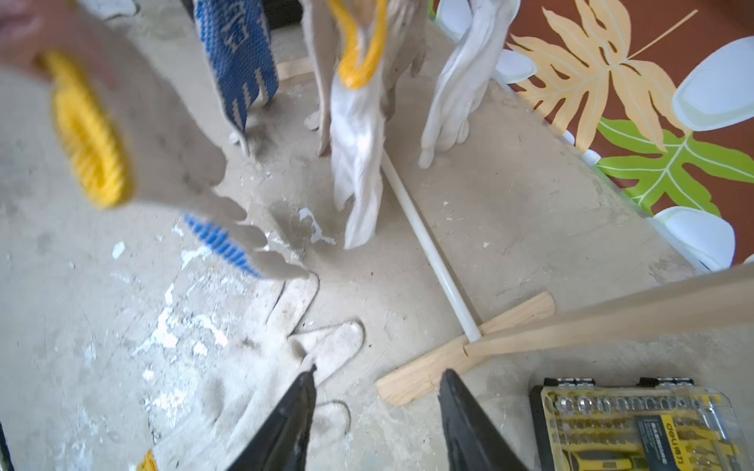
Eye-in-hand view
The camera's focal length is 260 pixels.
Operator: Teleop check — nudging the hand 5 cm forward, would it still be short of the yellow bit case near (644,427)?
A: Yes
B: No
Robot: A
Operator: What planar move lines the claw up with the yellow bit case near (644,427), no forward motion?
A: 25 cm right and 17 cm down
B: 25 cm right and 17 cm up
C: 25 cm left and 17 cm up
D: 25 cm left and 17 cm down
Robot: A
